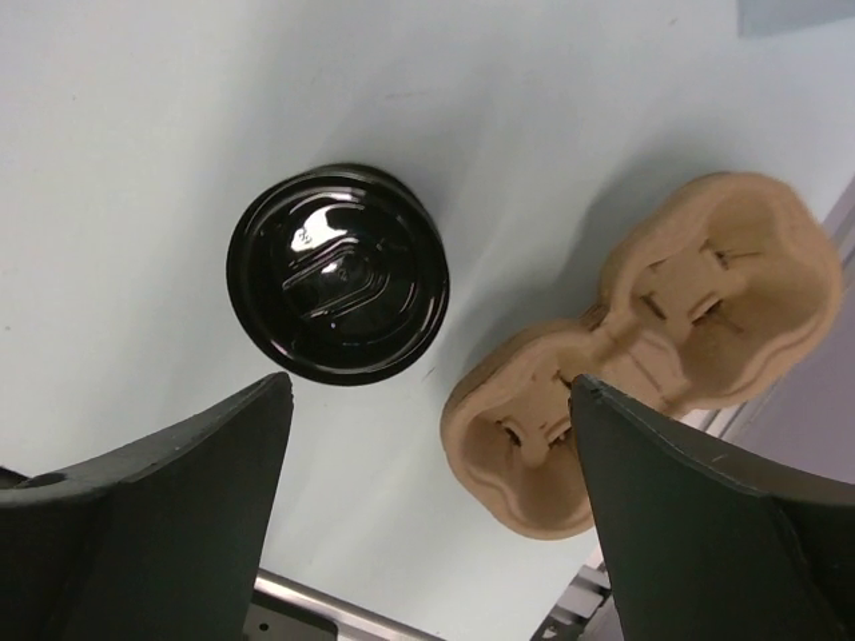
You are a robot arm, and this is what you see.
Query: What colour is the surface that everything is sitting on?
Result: The surface is a pale bluish white.
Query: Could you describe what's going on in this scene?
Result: A round, shiny lid and a molded pulp carrier with two hollows rest on a pale, smooth surface. Two dark gripper fingers reach in from the bottom of the view, one of them overlapping part of the carrier.
Query: How far is the glossy black sip lid at pixel <338, 274> from me, looking through this camera? (in inches)
Result: 8.8
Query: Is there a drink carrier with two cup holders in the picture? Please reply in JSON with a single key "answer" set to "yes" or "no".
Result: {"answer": "yes"}
Query: Can you estimate how wide the glossy black sip lid at pixel <338, 274> actually is? (in inches)
Result: 3.5
